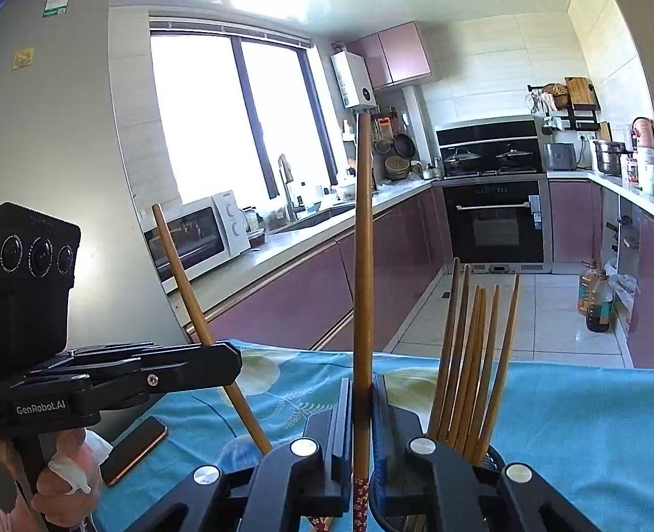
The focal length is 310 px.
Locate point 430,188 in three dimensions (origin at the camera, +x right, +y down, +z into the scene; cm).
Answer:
(78.3, -62.2, 228.6)

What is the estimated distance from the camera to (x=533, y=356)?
1.260m

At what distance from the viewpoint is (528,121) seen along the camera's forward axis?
1.988 meters

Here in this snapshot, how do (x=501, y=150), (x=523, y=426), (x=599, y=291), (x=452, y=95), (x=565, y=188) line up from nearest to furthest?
(x=523, y=426) < (x=599, y=291) < (x=565, y=188) < (x=501, y=150) < (x=452, y=95)

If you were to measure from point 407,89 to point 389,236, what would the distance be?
174.4 cm

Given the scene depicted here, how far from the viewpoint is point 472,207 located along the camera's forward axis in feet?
7.059

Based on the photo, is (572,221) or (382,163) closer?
(572,221)

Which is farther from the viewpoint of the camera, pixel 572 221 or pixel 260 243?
pixel 572 221

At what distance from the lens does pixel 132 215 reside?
1.778ft

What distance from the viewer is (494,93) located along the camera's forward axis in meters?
2.140

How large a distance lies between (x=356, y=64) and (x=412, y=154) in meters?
0.996

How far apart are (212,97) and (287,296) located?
1344 mm

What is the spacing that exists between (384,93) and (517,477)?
123.90 inches

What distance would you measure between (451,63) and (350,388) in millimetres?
3054

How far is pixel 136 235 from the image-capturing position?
0.549 metres

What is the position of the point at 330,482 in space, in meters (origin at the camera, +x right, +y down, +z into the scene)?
(0.000, 0.053, 0.064)

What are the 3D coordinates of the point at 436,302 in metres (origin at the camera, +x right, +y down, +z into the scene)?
(0.762, 0.246, 2.076)

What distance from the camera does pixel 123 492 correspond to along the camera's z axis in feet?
0.915

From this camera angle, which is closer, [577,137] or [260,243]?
[260,243]

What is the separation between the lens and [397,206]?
1795mm

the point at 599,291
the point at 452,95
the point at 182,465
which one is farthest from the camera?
the point at 452,95

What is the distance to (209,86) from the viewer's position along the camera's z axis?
60.46 inches

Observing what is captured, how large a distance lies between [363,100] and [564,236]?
191.3cm
